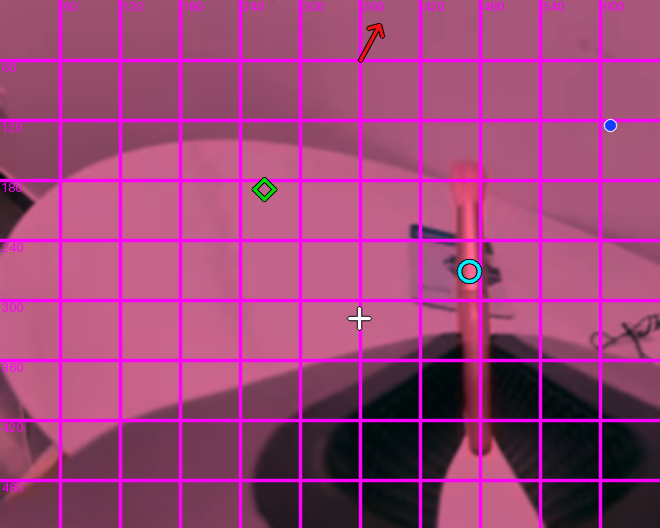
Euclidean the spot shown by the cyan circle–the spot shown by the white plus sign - 24 cm
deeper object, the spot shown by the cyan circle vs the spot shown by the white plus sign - The spot shown by the white plus sign
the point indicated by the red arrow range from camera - 51 cm
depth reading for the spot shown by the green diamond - 47 cm
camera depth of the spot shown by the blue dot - 43 cm
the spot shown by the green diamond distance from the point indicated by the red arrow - 33 cm
